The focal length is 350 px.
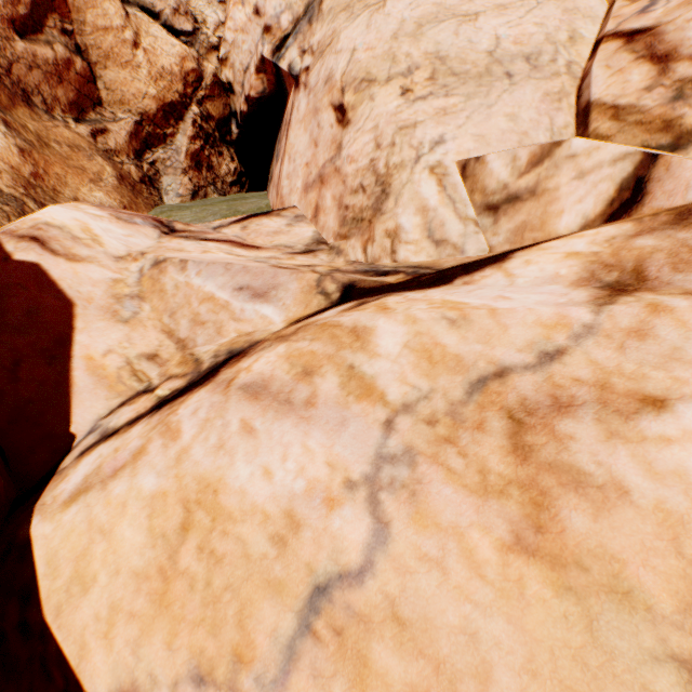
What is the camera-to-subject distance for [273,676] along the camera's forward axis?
6.86 ft

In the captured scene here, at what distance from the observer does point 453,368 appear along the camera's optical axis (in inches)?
119

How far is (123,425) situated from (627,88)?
9.01 meters

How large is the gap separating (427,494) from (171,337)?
4.97 m

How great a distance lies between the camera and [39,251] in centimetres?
626

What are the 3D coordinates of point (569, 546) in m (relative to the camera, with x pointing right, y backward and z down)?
(1.34, -2.08, 1.20)

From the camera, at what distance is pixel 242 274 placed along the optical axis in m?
6.00

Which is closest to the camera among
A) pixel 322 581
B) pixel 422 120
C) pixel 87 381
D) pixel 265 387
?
pixel 322 581

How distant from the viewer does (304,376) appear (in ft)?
11.4

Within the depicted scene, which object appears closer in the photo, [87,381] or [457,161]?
[87,381]

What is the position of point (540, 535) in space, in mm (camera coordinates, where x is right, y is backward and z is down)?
(1213, -2162, 1186)

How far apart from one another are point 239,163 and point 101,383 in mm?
16147

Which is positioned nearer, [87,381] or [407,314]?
[407,314]

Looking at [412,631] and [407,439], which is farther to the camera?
[407,439]

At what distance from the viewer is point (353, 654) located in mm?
2061

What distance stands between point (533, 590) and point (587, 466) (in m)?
0.83

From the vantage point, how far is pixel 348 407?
313 cm

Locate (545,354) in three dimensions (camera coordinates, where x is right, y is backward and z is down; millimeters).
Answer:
(1579, -2738, 64)

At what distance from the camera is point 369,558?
2.35 meters

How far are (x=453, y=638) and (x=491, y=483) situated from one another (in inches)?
36.6

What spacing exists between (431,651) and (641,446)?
1.78m

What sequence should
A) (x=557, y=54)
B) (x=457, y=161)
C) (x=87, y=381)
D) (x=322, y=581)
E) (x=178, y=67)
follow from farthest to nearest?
(x=178, y=67), (x=557, y=54), (x=457, y=161), (x=87, y=381), (x=322, y=581)

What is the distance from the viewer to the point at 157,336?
575 cm
